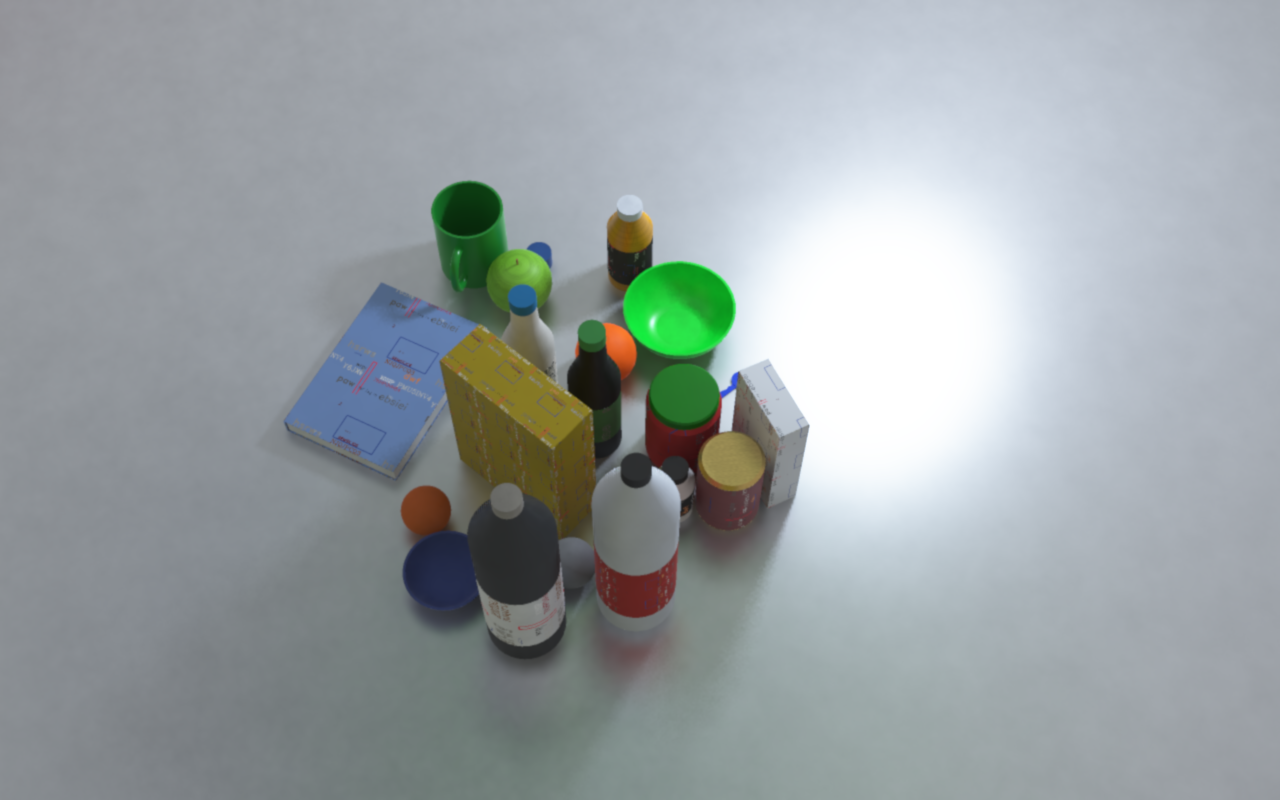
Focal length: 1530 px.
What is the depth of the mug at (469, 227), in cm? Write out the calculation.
True size: about 13.1 cm
Edge pixels: (461, 181), (481, 286)
Apparent size = sqrt((481 - 461)^2 + (286 - 181)^2) = 107 px
Depth = focal length * true size / apparent size = 1530 * 13.1 / 107 = 187.3 cm
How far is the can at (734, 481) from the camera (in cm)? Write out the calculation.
True size: about 6.9 cm
Edge pixels: (697, 476), (761, 485)
Apparent size = sqrt((761 - 697)^2 + (485 - 476)^2) = 65 px
Depth = focal length * true size / apparent size = 1530 * 6.9 / 65 = 162.4 cm
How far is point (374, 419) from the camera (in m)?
1.79
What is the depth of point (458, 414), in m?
1.68
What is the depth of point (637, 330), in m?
1.86
